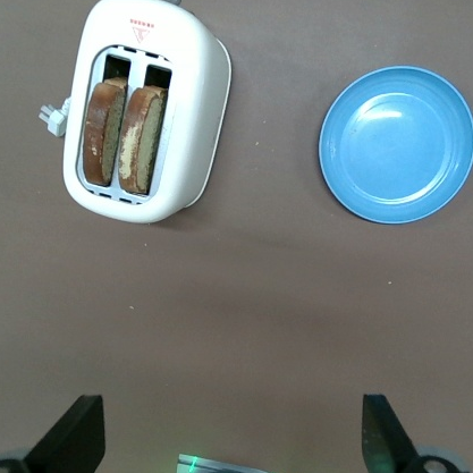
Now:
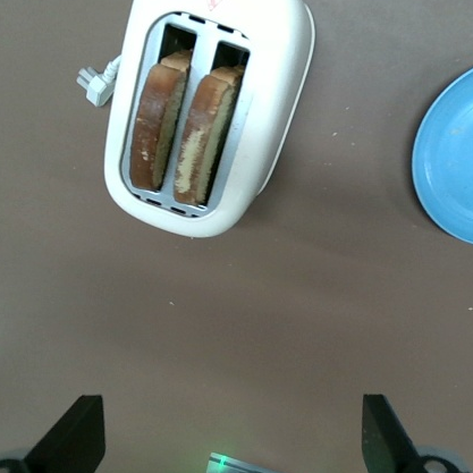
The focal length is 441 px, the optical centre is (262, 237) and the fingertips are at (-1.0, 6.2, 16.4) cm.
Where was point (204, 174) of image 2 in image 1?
[143, 165]
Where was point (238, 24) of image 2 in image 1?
[161, 51]
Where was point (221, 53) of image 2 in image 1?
[151, 75]
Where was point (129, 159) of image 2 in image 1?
[82, 157]
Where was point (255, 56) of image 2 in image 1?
[176, 73]
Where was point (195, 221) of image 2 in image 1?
[140, 207]
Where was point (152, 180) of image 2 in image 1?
[102, 174]
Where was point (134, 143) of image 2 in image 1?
[85, 142]
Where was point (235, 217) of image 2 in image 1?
[172, 201]
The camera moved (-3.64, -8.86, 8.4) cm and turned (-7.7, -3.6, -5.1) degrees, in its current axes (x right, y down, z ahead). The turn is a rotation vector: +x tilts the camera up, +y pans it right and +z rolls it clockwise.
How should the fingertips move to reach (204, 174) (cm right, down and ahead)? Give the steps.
Same point in image 1: (143, 165)
Lens distortion: small
Without the rotation = (143, 165) rotated by (7.7, 3.6, 5.1) degrees = (178, 95)
Disparity in y = 95 − 174 = -79 px
Pixels from centre = 95 − 237 = -142 px
Depth = (focal length × move down − pixels from centre × move ahead) / disparity = (441 × (-8.86) − (-142) × 8.4) / (-79) = (-3907.26 − (-1192.8)) / (-79) = -2714.46 / (-79) = 34.4 cm
Right of the camera = (x − centre x) × depth / focal length = (204 − 262) × 34.4 / 441 = -4.5 cm
Down from the camera = (y − centre y) × depth / focal length = (174 − 237) × 34.4 / 441 = -4.9 cm
Offset = (right, down, depth) − fingertips = (-4.5, -4.9, 34.4) − (-1.0, 6.2, 16.4) = (-3.5, -11.1, 18.0) cm
Between the fingers? no
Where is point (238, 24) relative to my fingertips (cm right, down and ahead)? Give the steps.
Same point in image 1: (161, 51)
Lens distortion: small
Without the rotation = (161, 51) rotated by (7.7, 3.6, 5.1) degrees = (204, -28)
Disparity in y = -28 − 24 = -52 px
Pixels from centre = -28 − 237 = -265 px
Depth = (focal length × move down − pixels from centre × move ahead) / disparity = (441 × (-8.86) − (-265) × 8.4) / (-52) = (-3907.26 − (-2226)) / (-52) = -1681.26 / (-52) = 32.3 cm
Right of the camera = (x − centre x) × depth / focal length = (238 − 262) × 32.3 / 441 = -1.8 cm
Down from the camera = (y − centre y) × depth / focal length = (24 − 237) × 32.3 / 441 = -15.6 cm
Offset = (right, down, depth) − fingertips = (-1.8, -15.6, 32.3) − (-1.0, 6.2, 16.4) = (-0.8, -21.8, 15.9) cm
Between the fingers? no
